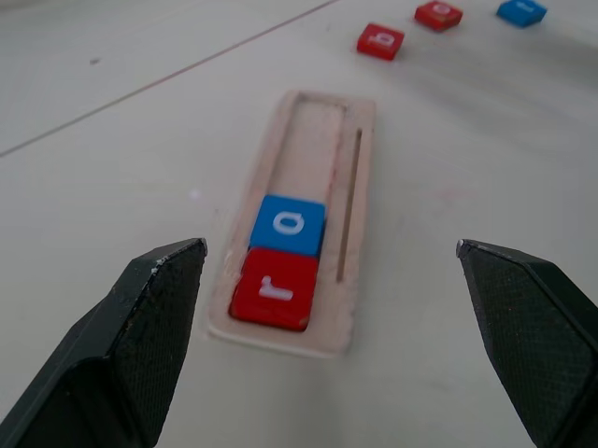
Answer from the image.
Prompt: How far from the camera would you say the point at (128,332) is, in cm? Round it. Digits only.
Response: 6

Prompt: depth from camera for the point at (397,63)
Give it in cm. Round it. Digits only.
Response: 25

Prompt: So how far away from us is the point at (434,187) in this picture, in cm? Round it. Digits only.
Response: 19

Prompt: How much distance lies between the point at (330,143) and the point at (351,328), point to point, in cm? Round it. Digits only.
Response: 10

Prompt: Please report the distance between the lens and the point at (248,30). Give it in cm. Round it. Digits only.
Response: 27

